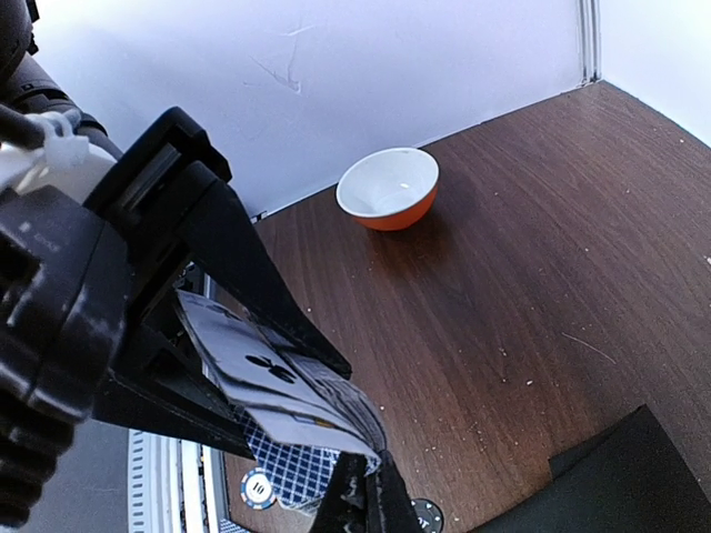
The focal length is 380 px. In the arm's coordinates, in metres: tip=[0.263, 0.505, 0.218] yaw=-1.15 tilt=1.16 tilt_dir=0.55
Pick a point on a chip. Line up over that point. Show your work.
Chip: pixel (258, 494)
Going straight down, the gripper lands at: (447, 510)
Gap right in the image ≈ -0.162 m
Gap up in the image ≈ 0.019 m
Image right, in the arm's axes = (cos(yaw), sin(yaw)) = (cos(-1.15), sin(-1.15)) = (0.408, -0.913)
Image up, in the arm's axes = (-sin(yaw), cos(yaw)) = (0.913, 0.408)
Move = gap right * image right + gap up * image up = -0.162 * (0.408, -0.913) + 0.019 * (0.913, 0.408) = (-0.049, 0.156) m
Goal = tip + move = (0.263, 0.505) + (-0.049, 0.156) = (0.214, 0.661) m
Length of the move = sqrt((-0.049)^2 + 0.156^2) = 0.164 m
Already lined up (within 0.02 m)? 0.164 >= 0.02, so no
